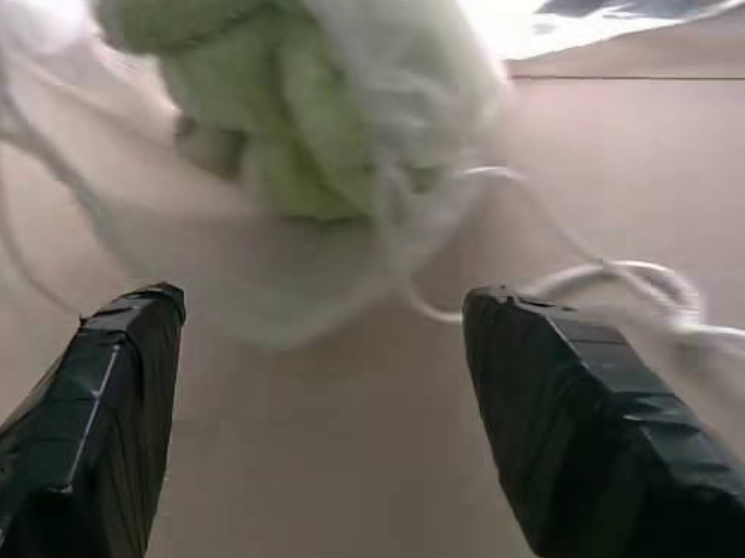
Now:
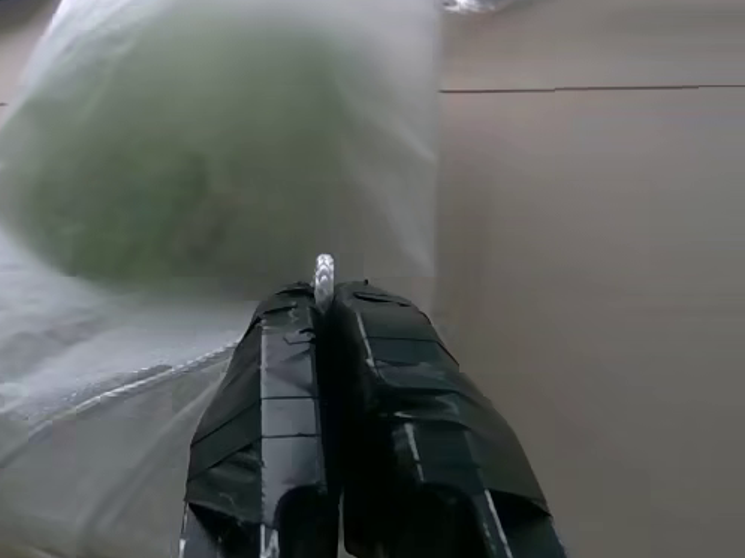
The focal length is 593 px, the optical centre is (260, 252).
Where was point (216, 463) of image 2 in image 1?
on the gripper
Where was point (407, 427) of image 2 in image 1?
on the gripper
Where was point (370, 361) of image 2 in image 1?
on the gripper
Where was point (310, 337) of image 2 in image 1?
on the gripper
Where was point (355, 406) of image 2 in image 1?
on the gripper
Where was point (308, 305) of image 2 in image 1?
on the gripper
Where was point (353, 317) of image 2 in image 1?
on the gripper
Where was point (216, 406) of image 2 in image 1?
on the gripper
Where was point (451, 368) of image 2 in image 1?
on the gripper
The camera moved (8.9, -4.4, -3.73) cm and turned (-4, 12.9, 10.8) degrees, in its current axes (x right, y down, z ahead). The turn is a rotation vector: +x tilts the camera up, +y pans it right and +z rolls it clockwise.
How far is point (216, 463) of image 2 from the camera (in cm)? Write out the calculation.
Same point in image 1: it moves with the camera, so can't triangulate
Depth ≈ 6.0 cm
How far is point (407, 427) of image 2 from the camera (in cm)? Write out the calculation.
Same point in image 1: it moves with the camera, so can't triangulate
Depth ≈ 6.0 cm
